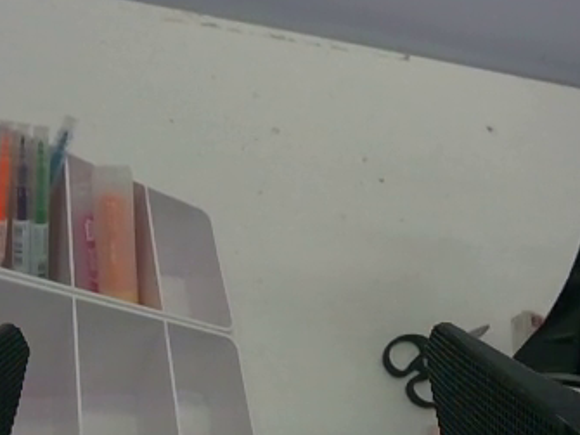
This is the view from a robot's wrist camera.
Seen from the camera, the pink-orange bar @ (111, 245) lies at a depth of 382 mm.
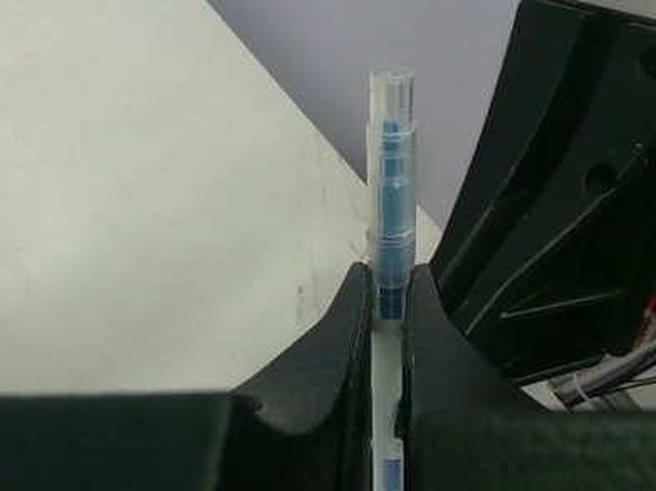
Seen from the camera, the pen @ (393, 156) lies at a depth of 125 mm.
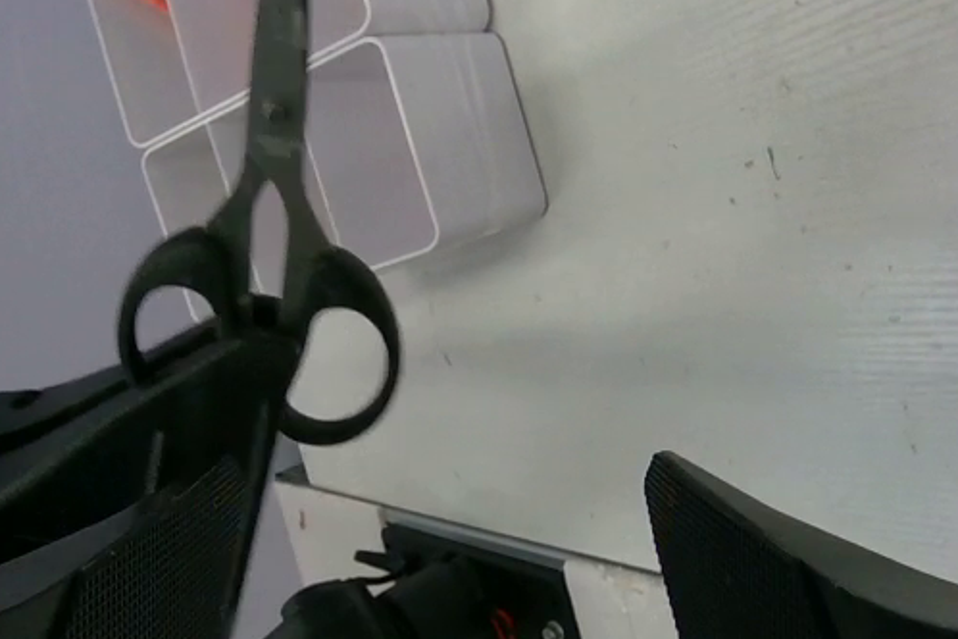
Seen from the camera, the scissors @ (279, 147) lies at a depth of 155 mm.
